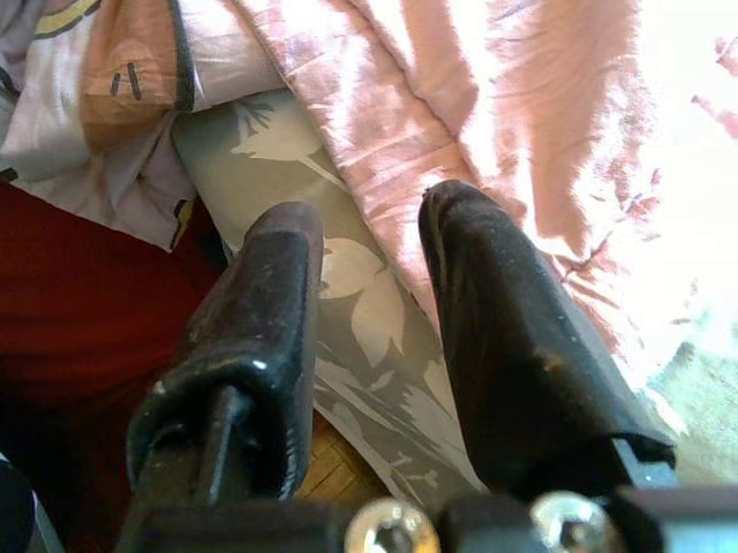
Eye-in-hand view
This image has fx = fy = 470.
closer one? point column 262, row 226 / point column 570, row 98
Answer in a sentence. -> Point column 262, row 226 is closer to the camera.
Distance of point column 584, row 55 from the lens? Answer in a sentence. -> It's about 20.0 centimeters away.
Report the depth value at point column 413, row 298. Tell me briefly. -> Looks like 20.6 centimeters.
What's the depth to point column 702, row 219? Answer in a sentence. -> Its depth is about 17.8 centimeters.
